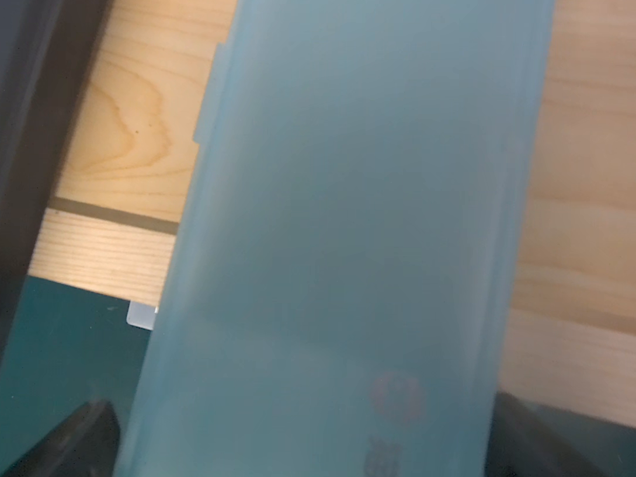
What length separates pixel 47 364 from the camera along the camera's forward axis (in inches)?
13.14

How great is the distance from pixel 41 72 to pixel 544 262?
0.460 feet

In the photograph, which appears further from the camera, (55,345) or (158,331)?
(55,345)

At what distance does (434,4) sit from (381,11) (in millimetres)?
14

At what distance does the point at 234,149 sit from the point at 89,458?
0.225 feet

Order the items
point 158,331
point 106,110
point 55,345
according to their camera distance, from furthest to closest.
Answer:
point 55,345 > point 106,110 > point 158,331

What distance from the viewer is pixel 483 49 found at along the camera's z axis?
98mm

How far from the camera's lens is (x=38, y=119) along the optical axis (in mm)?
97

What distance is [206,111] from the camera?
9.9cm

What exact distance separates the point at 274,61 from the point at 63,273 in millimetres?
81

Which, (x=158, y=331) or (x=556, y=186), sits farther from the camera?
(x=556, y=186)

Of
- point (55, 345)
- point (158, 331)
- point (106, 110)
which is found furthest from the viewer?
point (55, 345)

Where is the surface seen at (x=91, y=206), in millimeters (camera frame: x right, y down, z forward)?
(-67, -9, 110)

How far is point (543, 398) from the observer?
98mm

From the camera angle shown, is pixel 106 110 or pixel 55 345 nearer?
pixel 106 110

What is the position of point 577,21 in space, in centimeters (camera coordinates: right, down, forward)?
(7.4, -5.8, 11.4)

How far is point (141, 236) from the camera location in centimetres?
10.9

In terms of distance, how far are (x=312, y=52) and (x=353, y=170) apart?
0.101 ft

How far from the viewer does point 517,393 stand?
0.320 feet

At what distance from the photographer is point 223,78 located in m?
0.097

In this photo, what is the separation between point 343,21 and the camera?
0.324ft

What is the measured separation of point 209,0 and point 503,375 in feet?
0.405

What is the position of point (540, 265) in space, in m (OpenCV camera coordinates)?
(0.058, 0.006, 0.109)
